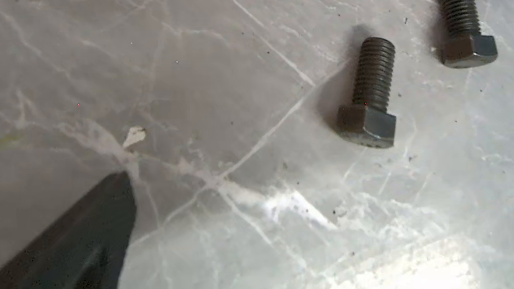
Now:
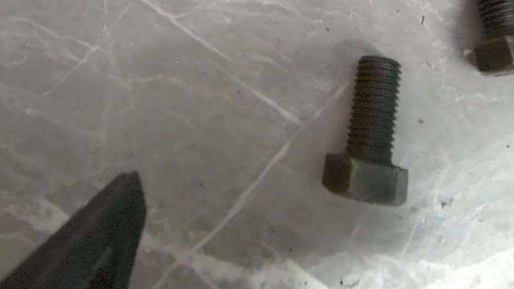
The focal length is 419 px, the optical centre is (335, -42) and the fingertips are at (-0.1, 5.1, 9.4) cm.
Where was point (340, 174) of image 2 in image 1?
[355, 117]
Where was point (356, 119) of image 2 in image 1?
[362, 83]
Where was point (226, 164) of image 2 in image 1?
[253, 109]
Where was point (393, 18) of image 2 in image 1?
[386, 16]
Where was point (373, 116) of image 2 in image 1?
[378, 79]
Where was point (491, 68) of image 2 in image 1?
[456, 57]
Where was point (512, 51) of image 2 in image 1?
[472, 45]
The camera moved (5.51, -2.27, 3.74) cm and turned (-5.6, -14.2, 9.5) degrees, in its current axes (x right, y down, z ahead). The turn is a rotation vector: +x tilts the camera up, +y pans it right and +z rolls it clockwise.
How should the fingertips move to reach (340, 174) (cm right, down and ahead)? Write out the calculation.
Match in image 1: (355, 117)
Lens distortion: small
Corrected for the turn = (355, 117) rotated by (5.6, 14.2, -9.5) degrees = (483, 64)
Parallax in x = 483 - 340 = 143 px
Pixels from centre = 483 - 335 = 148 px
Depth = (focal length · move right - pixels from centre · move ahead) / parallax = (419 · 5.51 - 148 · 3.74) / 143 = (2308.69 - 553.52) / 143 = 1755.17 / 143 = 12.3 cm
Right of the camera ≈ 0.2 cm
Down from the camera ≈ 5.9 cm
Offset = (right, down, depth) - fingertips = (0.2, 5.9, 12.3) - (-0.1, 5.1, 9.4) = (0.3, 0.8, 2.9) cm
Would the fingertips close on that exact spot? no
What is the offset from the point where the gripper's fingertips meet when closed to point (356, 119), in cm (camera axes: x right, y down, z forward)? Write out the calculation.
Match in image 1: (362, 83)
Lens distortion: small
Corrected for the turn = (362, 83) rotated by (5.6, 14.2, -9.5) degrees = (486, 30)
Parallax in x = 486 - 356 = 130 px
Pixels from centre = 486 - 335 = 151 px
Depth = (focal length · move right - pixels from centre · move ahead) / parallax = (419 · 5.51 - 151 · 3.74) / 130 = (2308.69 - 564.74) / 130 = 1743.95 / 130 = 13.4 cm
Right of the camera ≈ 0.7 cm
Down from the camera ≈ 4.8 cm
Offset = (right, down, depth) - fingertips = (0.7, 4.8, 13.4) - (-0.1, 5.1, 9.4) = (0.8, -0.3, 4.0) cm
Would the fingertips close on that exact spot? no
